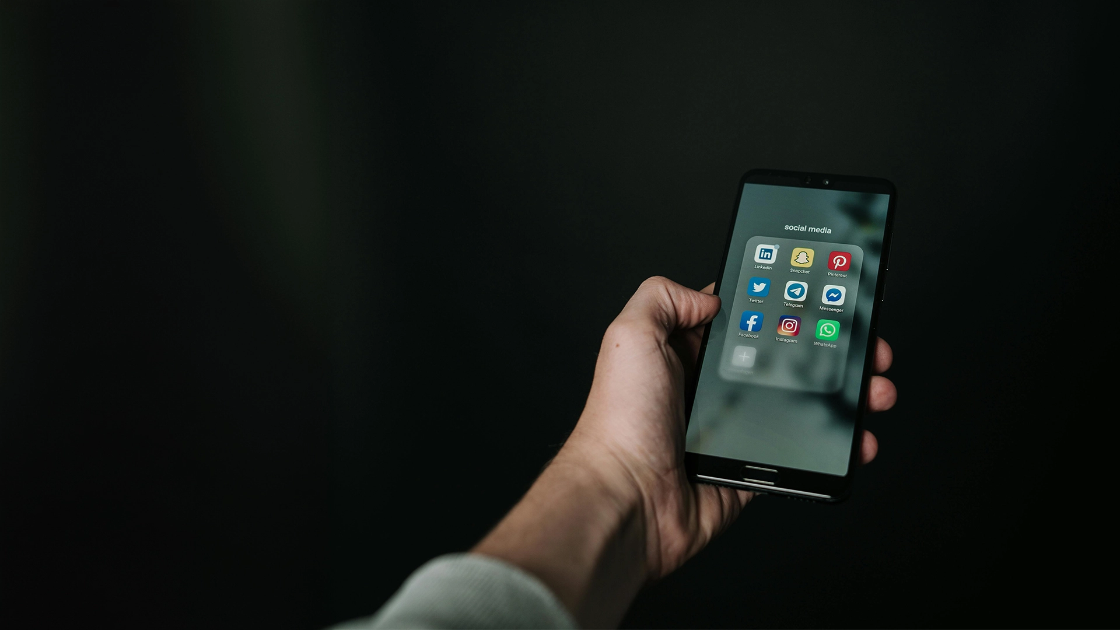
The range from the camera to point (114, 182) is 0.623 m.
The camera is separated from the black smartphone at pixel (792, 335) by 0.454 m.
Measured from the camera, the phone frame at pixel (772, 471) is 0.421 m away.
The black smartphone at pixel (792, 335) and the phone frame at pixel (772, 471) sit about 0.071 m from each other.
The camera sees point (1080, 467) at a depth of 0.580 m.
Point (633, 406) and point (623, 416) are 0.006 m apart.
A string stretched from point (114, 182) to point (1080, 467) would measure 0.652 m.
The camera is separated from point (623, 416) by 0.424 m.
